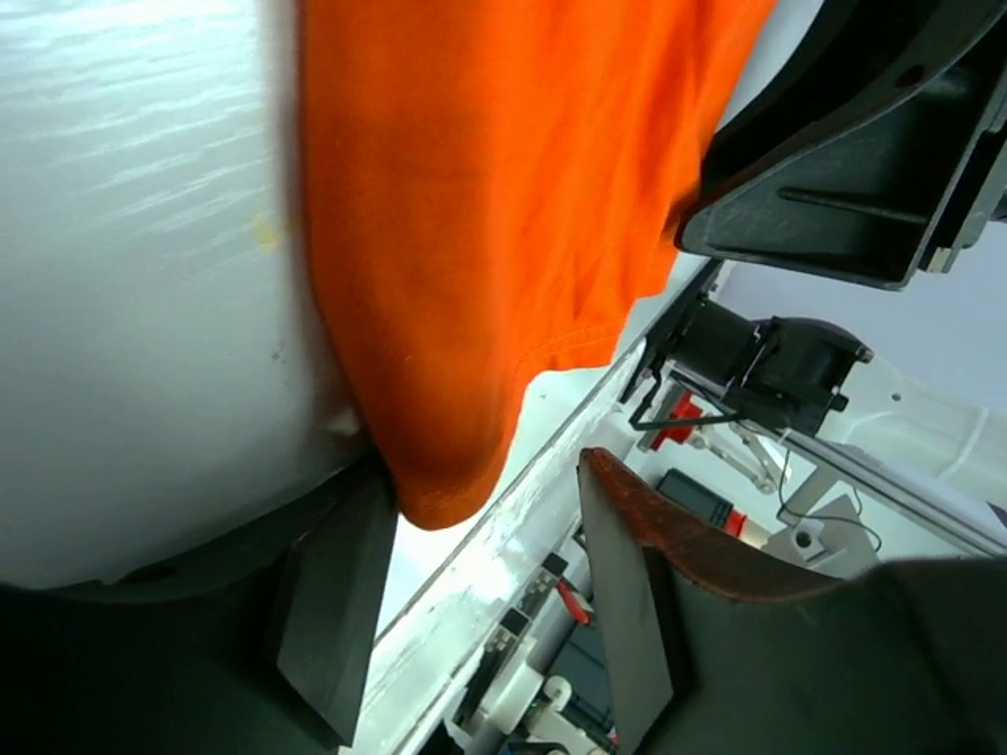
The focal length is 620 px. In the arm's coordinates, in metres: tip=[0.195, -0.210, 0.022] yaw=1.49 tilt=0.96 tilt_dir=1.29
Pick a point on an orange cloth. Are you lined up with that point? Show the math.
Orange cloth: pixel (501, 153)
Going straight down, the gripper lands at: (483, 453)
Gap right in the image ≈ 0.011 m
Gap up in the image ≈ 0.080 m
Image right, in the arm's axes = (cos(yaw), sin(yaw)) = (cos(1.49), sin(1.49)) = (0.081, 0.997)
Image up, in the arm's axes = (-sin(yaw), cos(yaw)) = (-0.997, 0.081)
Move = gap right * image right + gap up * image up = 0.011 * (0.081, 0.997) + 0.080 * (-0.997, 0.081) = (-0.079, 0.017) m
Target = tip + move = (0.195, -0.210) + (-0.079, 0.017) = (0.116, -0.193) m
Length of the move = sqrt((-0.079)^2 + 0.017^2) = 0.081 m
Lined up (within 0.02 m)? 0.081 >= 0.02, so no
